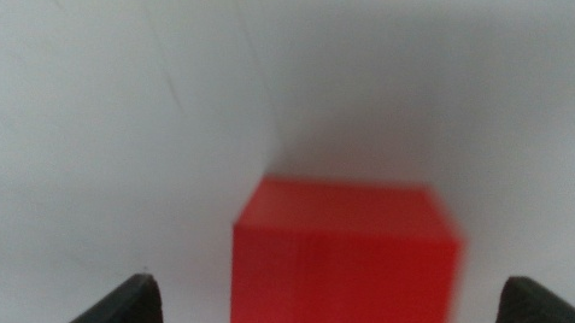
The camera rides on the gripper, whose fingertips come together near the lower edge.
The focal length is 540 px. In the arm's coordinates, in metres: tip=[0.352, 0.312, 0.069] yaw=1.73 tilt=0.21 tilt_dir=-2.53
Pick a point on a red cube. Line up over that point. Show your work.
Red cube: at (340, 285)
Going straight down, the gripper lands at: (329, 295)
Offset right in the picture ≈ 0.002 m
Offset up in the picture ≈ 0.003 m
Picture right, in the arm's axes = (cos(yaw), sin(yaw)) = (cos(1.73), sin(1.73)) = (-0.159, 0.987)
Picture up, in the arm's axes = (-sin(yaw), cos(yaw)) = (-0.987, -0.159)
Move = offset right × picture right + offset up × picture up = 0.002 × (-0.159, 0.987) + 0.003 × (-0.987, -0.159) = (-0.003, 0.001) m
Goal = tip + move = (0.352, 0.312) + (-0.003, 0.001) = (0.349, 0.313) m
Distance to move = √((-0.003)² + 0.001²) = 0.003 m
Lined up before moving (within 0.02 m)? 0.003 < 0.02, so yes
